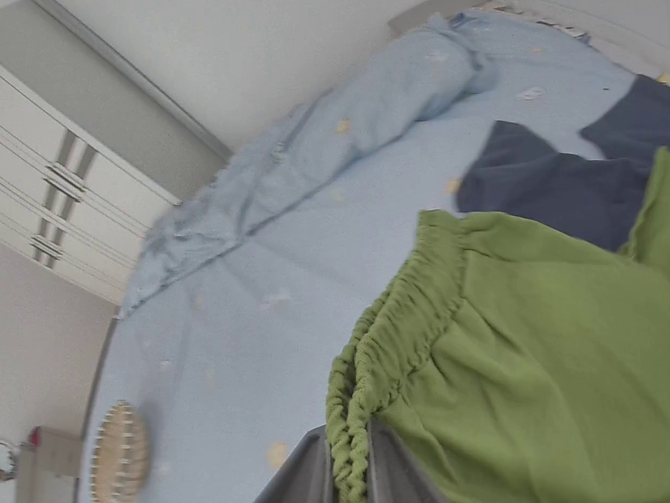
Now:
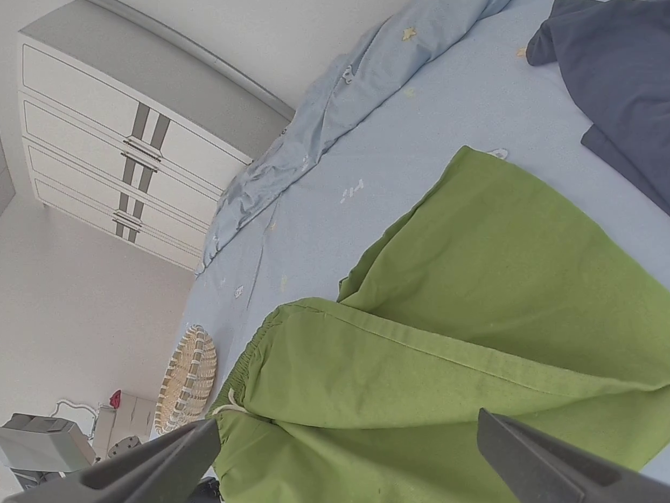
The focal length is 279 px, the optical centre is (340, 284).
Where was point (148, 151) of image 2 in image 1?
[72, 180]
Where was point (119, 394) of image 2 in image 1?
[39, 431]
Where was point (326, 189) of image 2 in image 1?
[250, 282]
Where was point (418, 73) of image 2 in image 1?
[348, 170]
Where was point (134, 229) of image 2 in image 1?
[53, 256]
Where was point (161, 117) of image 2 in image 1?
[88, 148]
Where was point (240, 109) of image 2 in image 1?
[172, 143]
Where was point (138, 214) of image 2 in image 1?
[57, 241]
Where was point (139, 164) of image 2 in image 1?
[61, 192]
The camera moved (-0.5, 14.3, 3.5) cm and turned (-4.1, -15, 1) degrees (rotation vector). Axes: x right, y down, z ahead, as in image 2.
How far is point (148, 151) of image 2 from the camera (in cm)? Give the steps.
Match in image 1: (72, 180)
Lens distortion: too large to triangulate
Depth ≈ 126.0 cm
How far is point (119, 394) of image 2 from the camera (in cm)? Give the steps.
Match in image 1: (39, 431)
Lens distortion: too large to triangulate
Depth ≈ 241.8 cm
